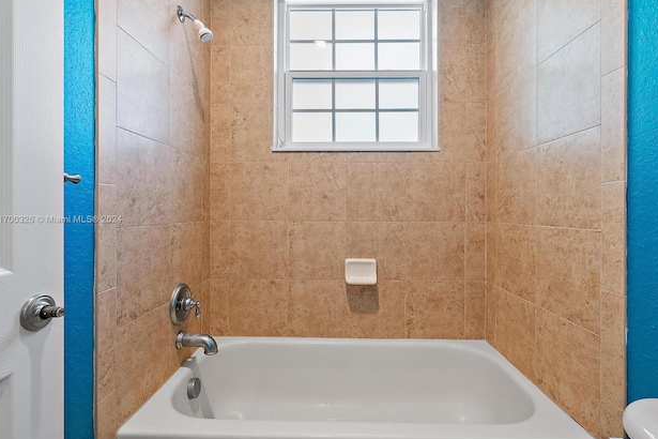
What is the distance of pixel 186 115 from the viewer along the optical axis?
5.64 ft

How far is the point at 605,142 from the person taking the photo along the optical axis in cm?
110

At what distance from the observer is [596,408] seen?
3.70ft

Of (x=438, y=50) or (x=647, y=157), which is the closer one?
(x=647, y=157)

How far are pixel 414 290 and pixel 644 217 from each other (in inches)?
46.6

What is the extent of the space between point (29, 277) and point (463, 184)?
1855 millimetres

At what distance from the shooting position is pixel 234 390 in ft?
6.28

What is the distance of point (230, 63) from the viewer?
6.67 ft

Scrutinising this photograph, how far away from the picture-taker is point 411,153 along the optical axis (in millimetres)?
2016

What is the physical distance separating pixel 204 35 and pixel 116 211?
875 millimetres

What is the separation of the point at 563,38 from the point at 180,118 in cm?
152

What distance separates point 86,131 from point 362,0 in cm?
172

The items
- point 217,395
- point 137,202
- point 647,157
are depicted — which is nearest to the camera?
point 647,157

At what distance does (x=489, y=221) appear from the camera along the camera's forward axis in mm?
1981

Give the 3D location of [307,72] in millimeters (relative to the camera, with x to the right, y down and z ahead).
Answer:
(-122, -837, 2143)

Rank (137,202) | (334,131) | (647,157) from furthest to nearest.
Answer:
(334,131)
(137,202)
(647,157)

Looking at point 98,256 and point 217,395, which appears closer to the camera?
point 98,256

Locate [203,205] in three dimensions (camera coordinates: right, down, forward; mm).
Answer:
(-648, -75, 1945)

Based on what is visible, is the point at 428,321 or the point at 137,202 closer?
the point at 137,202

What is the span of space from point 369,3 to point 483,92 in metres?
0.82

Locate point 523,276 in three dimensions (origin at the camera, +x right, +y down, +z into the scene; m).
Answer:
(0.83, 0.24, 1.60)

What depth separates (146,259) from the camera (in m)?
1.36

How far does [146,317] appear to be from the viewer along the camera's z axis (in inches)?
53.4
